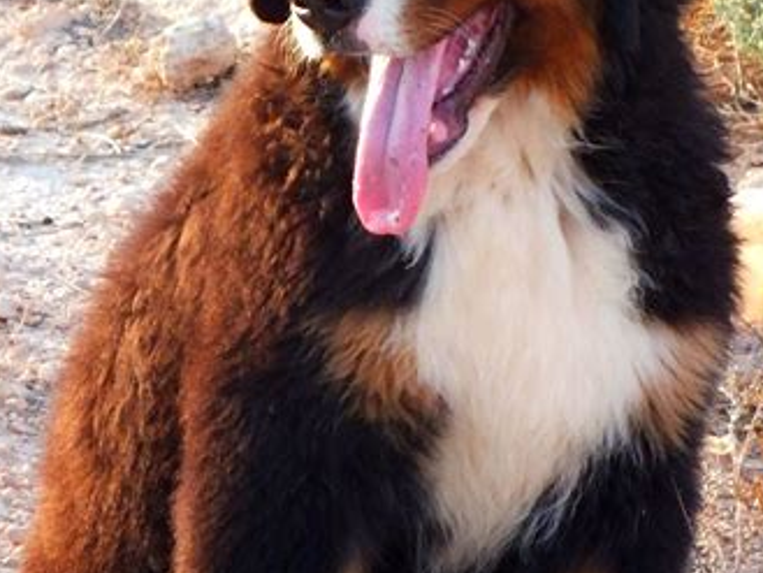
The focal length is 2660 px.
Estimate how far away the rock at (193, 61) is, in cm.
892.2
